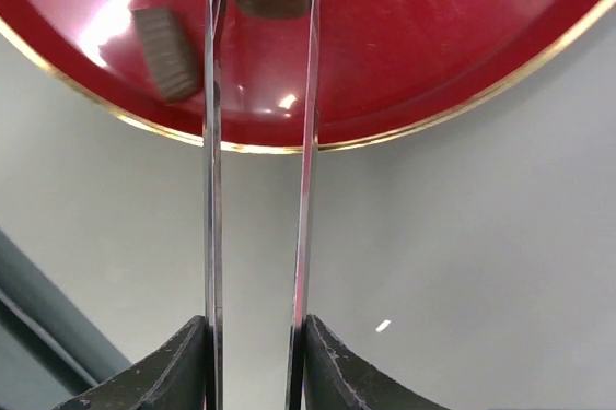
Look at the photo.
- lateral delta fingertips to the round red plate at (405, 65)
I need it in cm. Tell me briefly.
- 6.2 cm to the right, approximately.
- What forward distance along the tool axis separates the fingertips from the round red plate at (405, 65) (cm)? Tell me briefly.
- 9.6 cm from the fingertips.
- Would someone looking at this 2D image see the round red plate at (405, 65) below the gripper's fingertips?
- No.
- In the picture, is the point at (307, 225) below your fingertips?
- No.
